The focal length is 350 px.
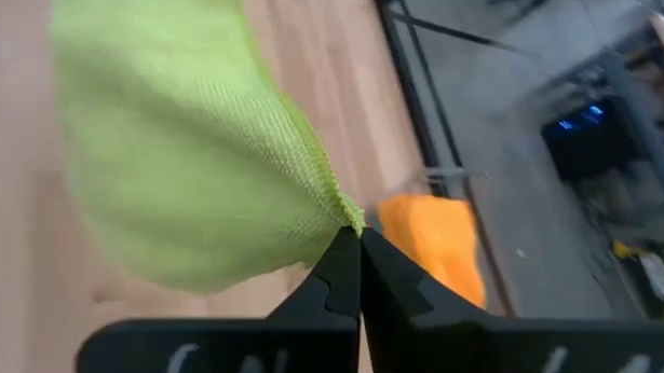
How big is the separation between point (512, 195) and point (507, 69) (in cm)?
120.6

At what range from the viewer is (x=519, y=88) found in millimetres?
2849

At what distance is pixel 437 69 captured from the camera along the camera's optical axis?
2.372 m

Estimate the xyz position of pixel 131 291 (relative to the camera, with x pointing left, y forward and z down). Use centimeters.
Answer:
(19.4, 33.7, 10.2)

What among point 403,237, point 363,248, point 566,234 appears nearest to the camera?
point 363,248

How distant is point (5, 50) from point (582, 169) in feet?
10.474

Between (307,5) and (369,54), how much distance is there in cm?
13.7

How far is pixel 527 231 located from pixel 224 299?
2.306 metres

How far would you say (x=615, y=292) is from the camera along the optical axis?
250.0cm

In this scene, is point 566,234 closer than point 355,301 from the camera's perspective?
No

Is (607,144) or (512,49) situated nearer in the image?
(607,144)

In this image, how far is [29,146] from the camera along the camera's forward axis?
0.335 metres

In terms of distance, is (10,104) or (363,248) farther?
(10,104)

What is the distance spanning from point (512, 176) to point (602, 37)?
234.9 cm

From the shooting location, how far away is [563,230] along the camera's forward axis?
2.443 m

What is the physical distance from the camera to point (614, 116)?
8.117ft

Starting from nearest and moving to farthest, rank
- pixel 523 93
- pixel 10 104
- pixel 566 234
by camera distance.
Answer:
pixel 10 104
pixel 566 234
pixel 523 93

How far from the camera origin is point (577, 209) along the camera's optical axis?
103.75 inches

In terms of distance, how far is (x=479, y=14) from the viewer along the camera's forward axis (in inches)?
116.01

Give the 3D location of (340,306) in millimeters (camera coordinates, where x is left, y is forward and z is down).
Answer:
(-1, 59, 20)

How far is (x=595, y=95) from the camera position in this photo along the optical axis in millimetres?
2850

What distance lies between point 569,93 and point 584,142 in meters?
0.626

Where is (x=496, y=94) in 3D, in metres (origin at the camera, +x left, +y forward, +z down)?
(-1.238, 2.637, -0.697)
